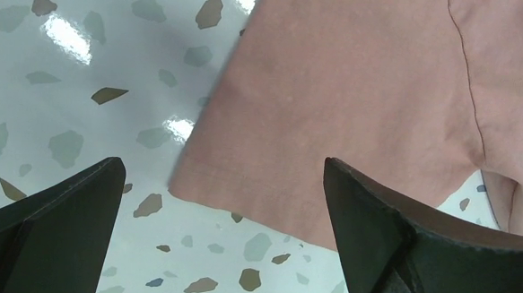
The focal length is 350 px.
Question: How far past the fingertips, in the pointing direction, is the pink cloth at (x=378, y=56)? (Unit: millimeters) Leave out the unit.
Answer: 80

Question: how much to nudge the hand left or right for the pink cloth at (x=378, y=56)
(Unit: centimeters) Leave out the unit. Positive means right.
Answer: +9.0

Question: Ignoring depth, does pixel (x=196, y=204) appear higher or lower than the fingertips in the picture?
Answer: lower

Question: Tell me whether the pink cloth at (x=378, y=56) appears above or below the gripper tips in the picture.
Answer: above

